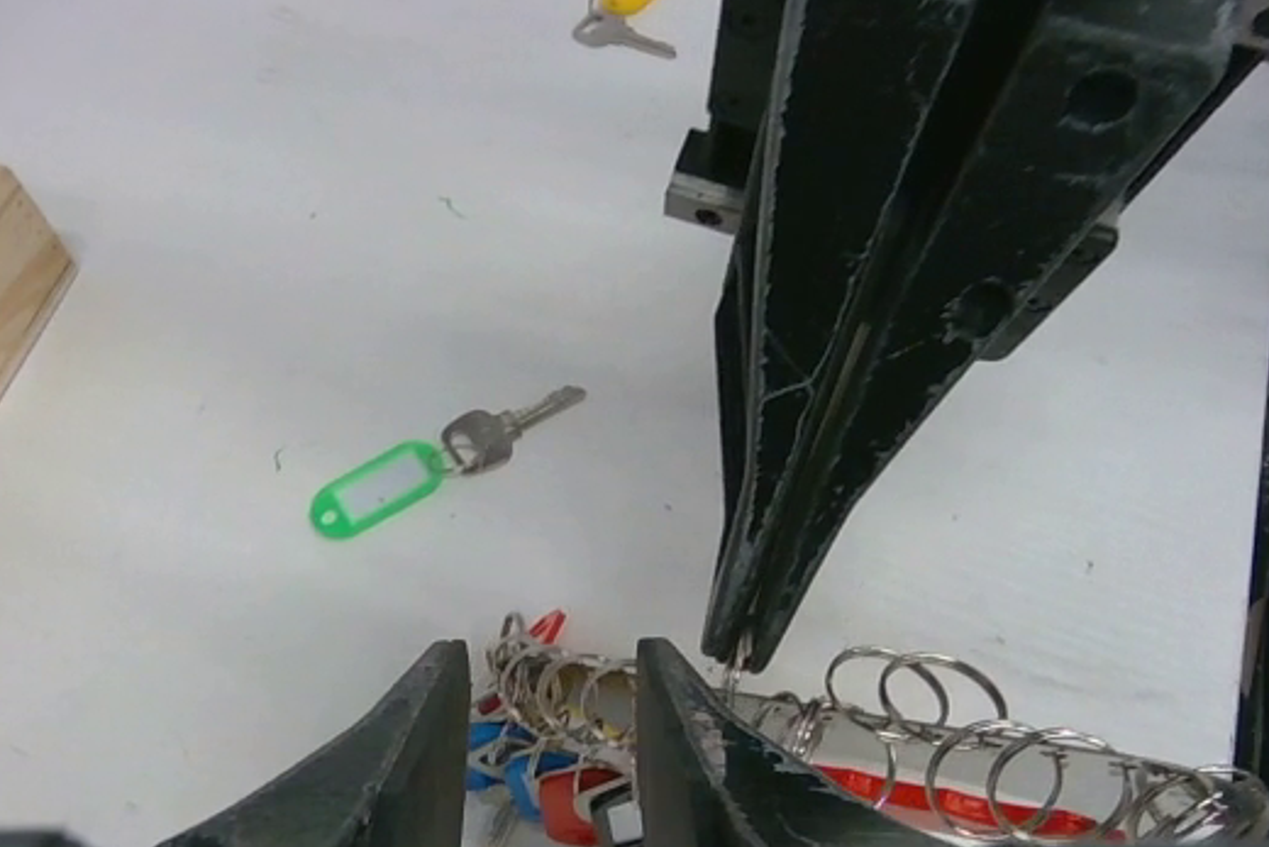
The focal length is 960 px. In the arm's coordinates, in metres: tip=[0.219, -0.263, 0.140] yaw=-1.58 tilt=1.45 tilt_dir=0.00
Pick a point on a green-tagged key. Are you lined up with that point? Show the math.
Green-tagged key: pixel (411, 469)
Where the gripper would land if lowered straight down: (593, 814)
Offset right in the picture ≈ -0.061 m
Offset up in the picture ≈ 0.130 m
Picture right, in the arm's axes = (cos(yaw), sin(yaw)) = (cos(-1.58), sin(-1.58)) = (-0.009, -1.000)
Picture up, in the arm's axes = (-sin(yaw), cos(yaw)) = (1.000, -0.009)
Move = offset right × picture right + offset up × picture up = -0.061 × (-0.009, -1.000) + 0.130 × (1.000, -0.009) = (0.131, 0.060) m
Target = tip + move = (0.219, -0.263) + (0.131, 0.060) = (0.350, -0.203) m
Length of the move = √(0.131² + 0.060²) = 0.144 m
Lined up (within 0.02 m)? 0.144 ≥ 0.02, so no
